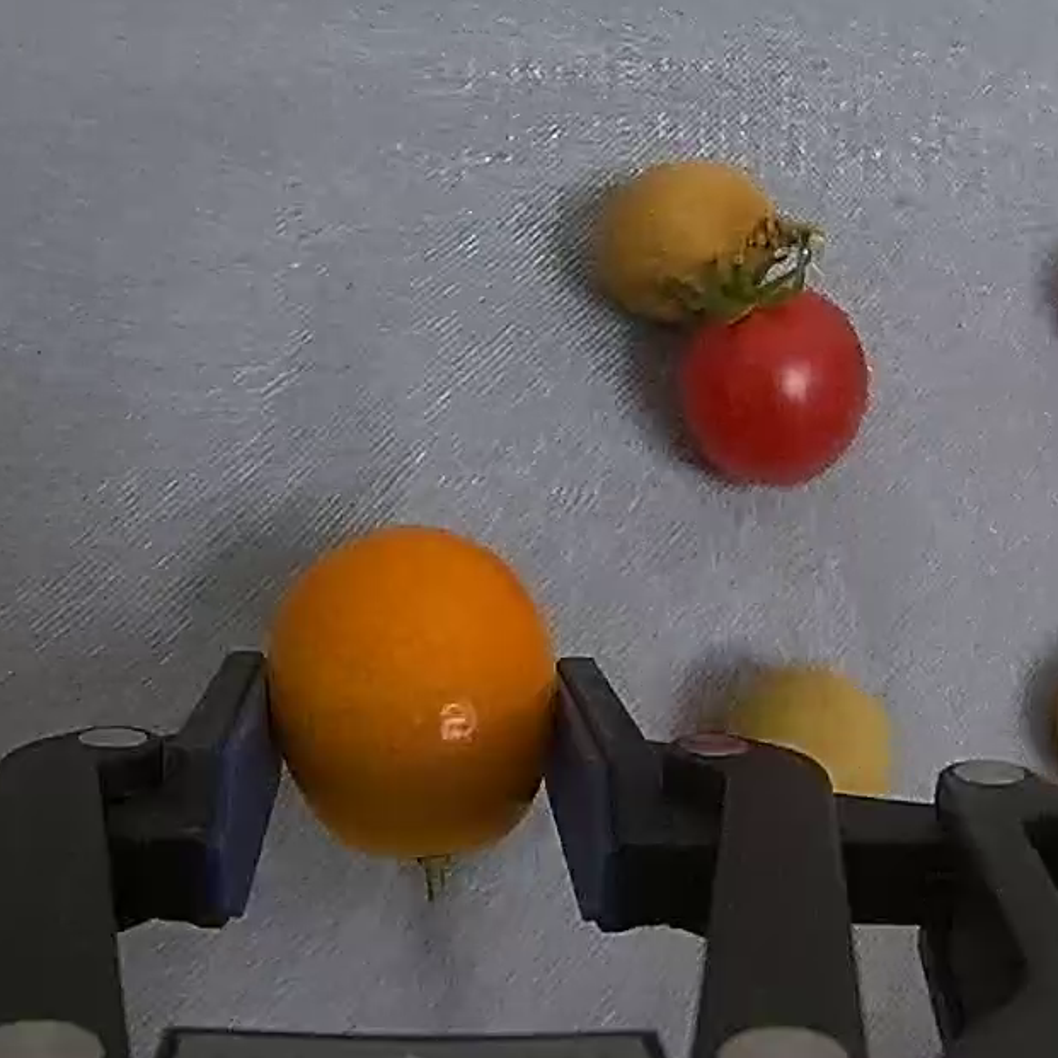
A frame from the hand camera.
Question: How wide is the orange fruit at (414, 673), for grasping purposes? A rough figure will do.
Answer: About 0.03 meters across.

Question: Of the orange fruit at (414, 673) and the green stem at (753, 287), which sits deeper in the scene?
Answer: My answer is the green stem.

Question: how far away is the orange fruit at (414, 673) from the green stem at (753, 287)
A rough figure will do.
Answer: Best guess: 0.09 meters.

